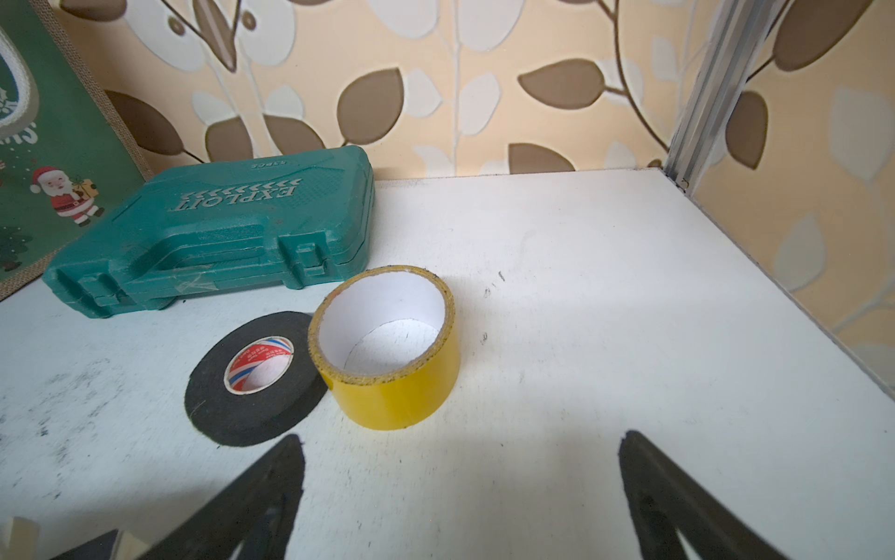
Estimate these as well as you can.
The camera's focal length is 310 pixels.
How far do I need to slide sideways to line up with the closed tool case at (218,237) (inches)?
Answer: Something like 8.7 in to the left.
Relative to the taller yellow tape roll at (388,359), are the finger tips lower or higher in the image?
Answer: The finger tips are lower in the image.
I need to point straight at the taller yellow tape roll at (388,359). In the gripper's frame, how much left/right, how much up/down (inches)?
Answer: The gripper should go 2.0 in to the left and 2.6 in down.
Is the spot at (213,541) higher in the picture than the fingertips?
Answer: No.
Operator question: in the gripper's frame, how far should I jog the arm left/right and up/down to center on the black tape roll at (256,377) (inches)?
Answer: Aligning the claw with the black tape roll at (256,377) in the tool frame takes 5.3 in to the left and 2.5 in down.
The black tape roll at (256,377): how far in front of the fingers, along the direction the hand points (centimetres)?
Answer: 9.6 cm forward.
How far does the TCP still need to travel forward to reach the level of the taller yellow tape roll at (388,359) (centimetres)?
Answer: Close to 11.7 cm.
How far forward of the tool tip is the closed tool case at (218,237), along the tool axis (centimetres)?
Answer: Roughly 20.8 cm.
